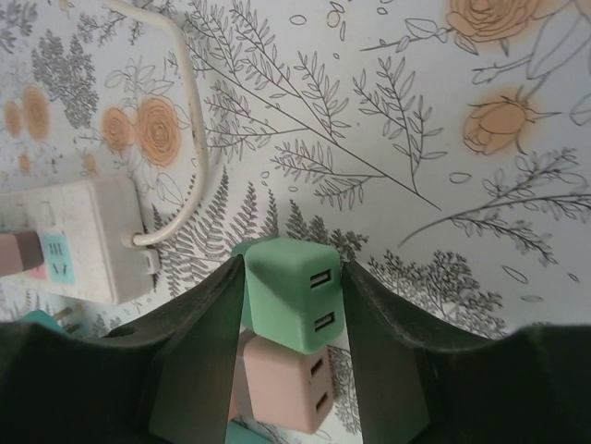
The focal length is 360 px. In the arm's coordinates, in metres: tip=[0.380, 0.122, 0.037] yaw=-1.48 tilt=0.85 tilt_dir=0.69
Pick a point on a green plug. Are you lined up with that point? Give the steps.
Green plug: at (295, 305)
Spot straight below the gripper: (293, 267)
Offset right in the picture ≈ 0.009 m
Offset up in the picture ≈ -0.009 m
Picture right, in the arm's axes = (cos(yaw), sin(yaw)) = (cos(-1.48), sin(-1.48)) = (0.091, -0.996)
Picture up, in the arm's axes = (-sin(yaw), cos(yaw)) = (0.996, 0.091)
Move = offset right · picture right + offset up · picture up = 0.009 · (0.091, -0.996) + (-0.009) · (0.996, 0.091) = (-0.008, -0.010) m
Target = tip + move = (0.380, 0.122) + (-0.008, -0.010) = (0.372, 0.112) m
Distance to move = √((-0.008)² + (-0.010)²) = 0.013 m
Lined up (within 0.02 m)? 0.013 < 0.02, so yes
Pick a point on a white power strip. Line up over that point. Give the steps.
White power strip: at (74, 230)
Spot straight below the gripper: (293, 267)
Offset right in the picture ≈ -0.158 m
Offset up in the picture ≈ -0.003 m
Picture right, in the arm's axes = (cos(yaw), sin(yaw)) = (cos(-1.48), sin(-1.48)) = (0.091, -0.996)
Picture up, in the arm's axes = (-sin(yaw), cos(yaw)) = (0.996, 0.091)
Move = offset right · picture right + offset up · picture up = -0.158 · (0.091, -0.996) + (-0.003) · (0.996, 0.091) = (-0.017, 0.157) m
Target = tip + move = (0.380, 0.122) + (-0.017, 0.157) = (0.363, 0.279) m
Distance to move = √((-0.017)² + 0.157²) = 0.158 m
Already lined up (within 0.02 m)? 0.158 ≥ 0.02, so no
